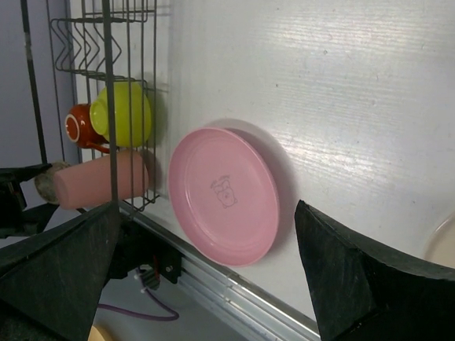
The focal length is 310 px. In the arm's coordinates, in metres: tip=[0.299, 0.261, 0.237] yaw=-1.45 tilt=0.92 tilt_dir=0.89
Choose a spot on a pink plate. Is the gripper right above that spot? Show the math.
Pink plate: pixel (223, 196)
Spot straight below the gripper: (364, 145)
Error right in the image ≈ -0.181 m
Error up in the image ≈ -0.095 m
Image right, in the arm's axes = (cos(yaw), sin(yaw)) = (cos(-1.45), sin(-1.45)) = (0.121, -0.993)
Image up, in the arm's axes = (-sin(yaw), cos(yaw)) = (0.993, 0.121)
Move = error right × image right + error up × image up = -0.181 × (0.121, -0.993) + (-0.095) × (0.993, 0.121) = (-0.116, 0.168) m
New position = tip + move = (0.299, 0.261) + (-0.116, 0.168) = (0.183, 0.429) m
Distance to move = √((-0.116)² + 0.168²) = 0.204 m
Lined up (within 0.02 m)? 0.204 ≥ 0.02, so no
